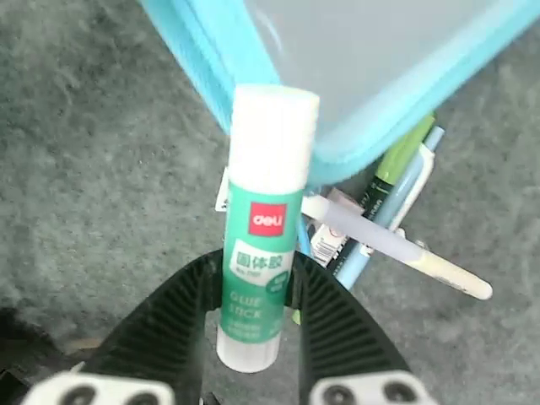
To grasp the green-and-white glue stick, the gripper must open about two centimetres.
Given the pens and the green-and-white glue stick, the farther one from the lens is the pens.
